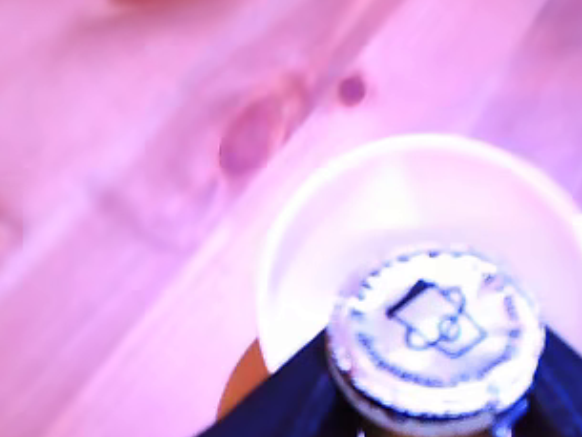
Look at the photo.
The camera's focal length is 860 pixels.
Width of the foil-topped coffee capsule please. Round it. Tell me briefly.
Best guess: 1 inch.

